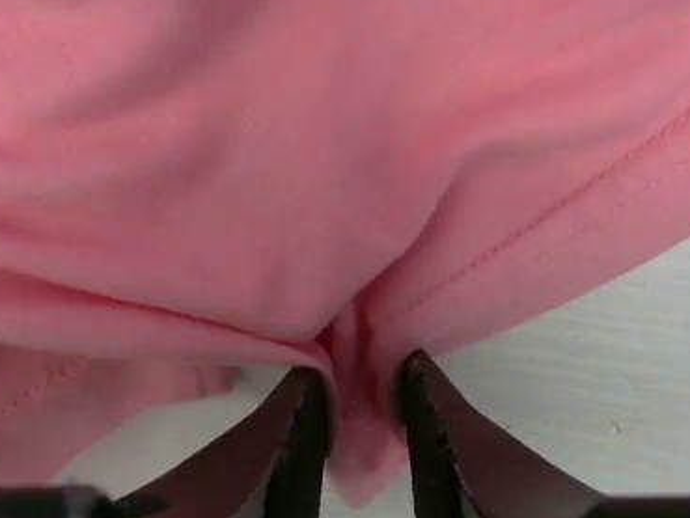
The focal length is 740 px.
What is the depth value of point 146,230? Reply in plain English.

Somewhere near 13.3 centimetres.

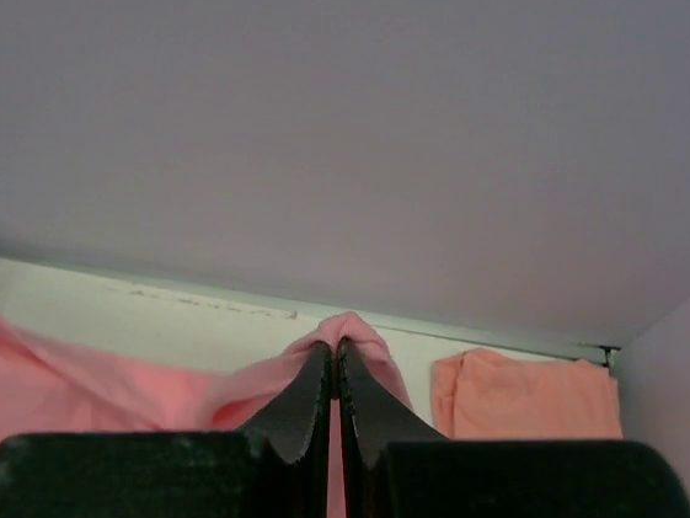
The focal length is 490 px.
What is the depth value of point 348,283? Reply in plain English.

Somewhere near 67.1 centimetres.

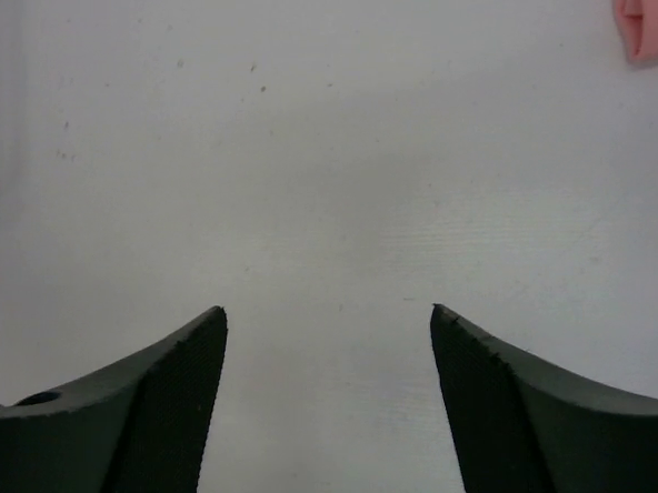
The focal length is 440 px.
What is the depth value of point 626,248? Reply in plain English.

Somewhere near 33.5 centimetres.

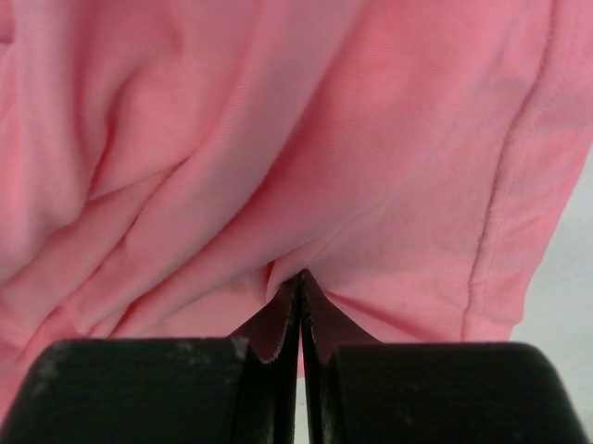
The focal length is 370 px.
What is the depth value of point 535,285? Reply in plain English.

Somewhere near 15.8 centimetres.

